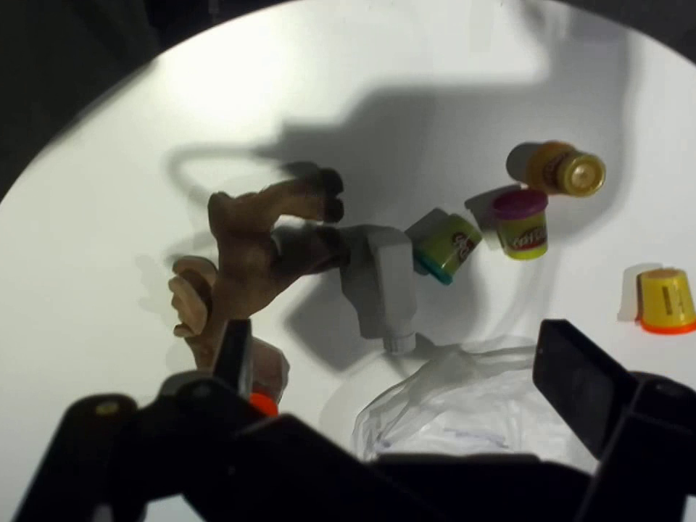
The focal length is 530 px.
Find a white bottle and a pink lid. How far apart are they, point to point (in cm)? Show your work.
White bottle: at (388, 241), depth ~ 48.4 cm
Pink lid: at (520, 204), depth ~ 47.3 cm
Difference across the image ~ 12.0 cm
Depth difference = 48.4 - 47.3 = 1.1 cm
Distance = sqrt(difference across the image**2 + depth difference**2) = sqrt(12.0**2 + 1.1**2) = 12.1 cm
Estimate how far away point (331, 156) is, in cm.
49.7
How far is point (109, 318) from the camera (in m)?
0.54
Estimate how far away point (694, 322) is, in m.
0.52
